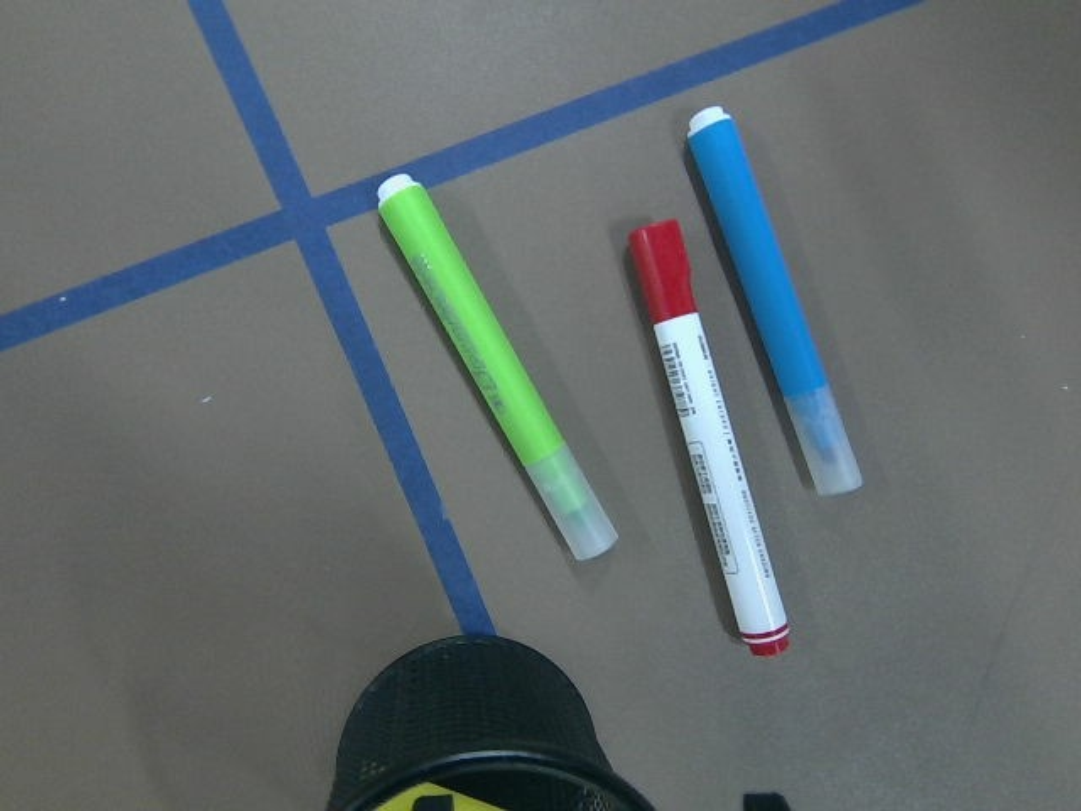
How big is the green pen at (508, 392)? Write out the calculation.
True size: about 13.3 cm
Endpoints: (389, 178), (598, 554)
Size in the image = sqrt((598 - 389)^2 + (554 - 178)^2) = 430 px
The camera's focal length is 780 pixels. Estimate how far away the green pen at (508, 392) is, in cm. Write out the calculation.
Distance = focal length * true size / size in the image = 780 * 13.3 / 430 = 24.1 cm
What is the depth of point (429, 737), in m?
0.179
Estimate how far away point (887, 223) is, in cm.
27.4
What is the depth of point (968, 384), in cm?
27.7
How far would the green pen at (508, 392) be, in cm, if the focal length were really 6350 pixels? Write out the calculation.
Distance = focal length * true size / size in the image = 6350 * 13.3 / 430 = 196.4 cm
